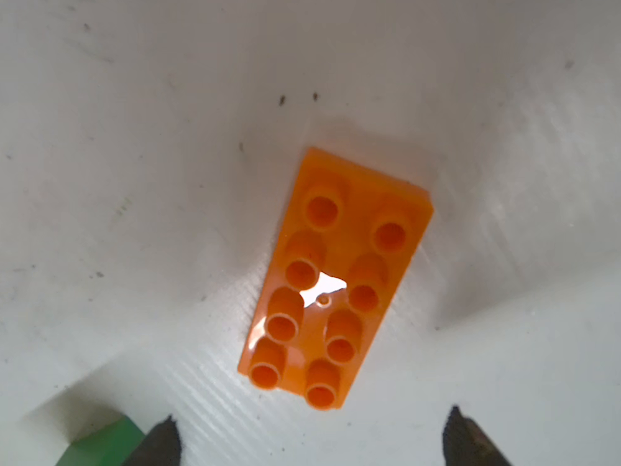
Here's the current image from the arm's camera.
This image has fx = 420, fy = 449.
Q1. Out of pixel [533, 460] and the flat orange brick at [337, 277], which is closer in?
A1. Out of pixel [533, 460] and the flat orange brick at [337, 277], closest to the camera is the flat orange brick at [337, 277].

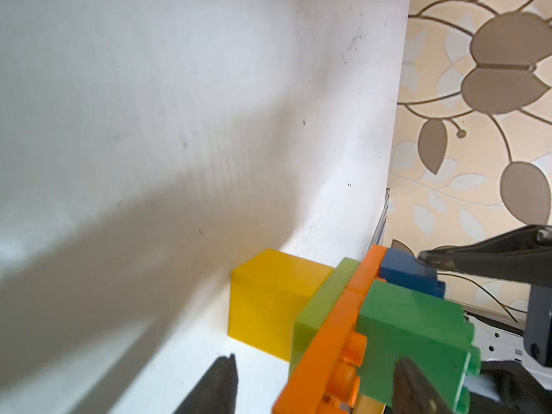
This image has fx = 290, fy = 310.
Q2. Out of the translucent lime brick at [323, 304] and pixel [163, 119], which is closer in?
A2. Out of the translucent lime brick at [323, 304] and pixel [163, 119], closest to the camera is pixel [163, 119].

